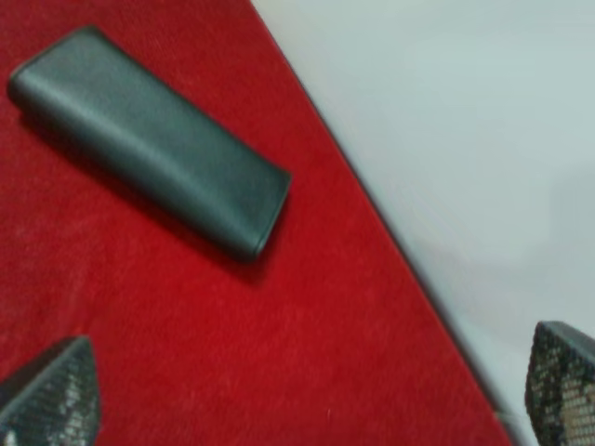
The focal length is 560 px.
Does the black case seen at (150, 139) lie on the left-hand or right-hand side of the gripper? Answer in JSON.
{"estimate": "left"}
With 10 cm more along my pointing direction, would I still be short of the black case seen at (150, 139)? Answer in JSON.
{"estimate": true}
